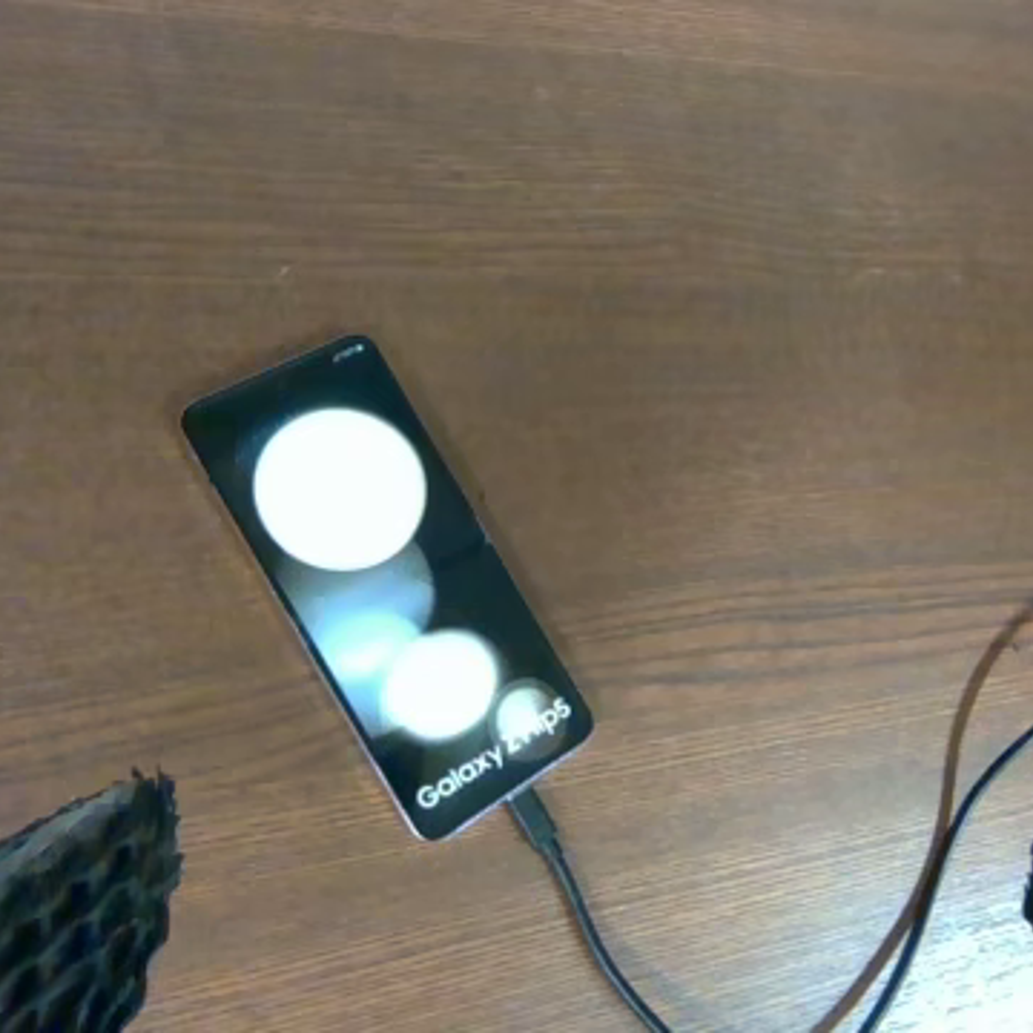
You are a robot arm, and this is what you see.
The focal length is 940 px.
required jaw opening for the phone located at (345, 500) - 0.069 metres
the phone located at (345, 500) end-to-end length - 0.164 metres
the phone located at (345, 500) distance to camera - 0.314 metres
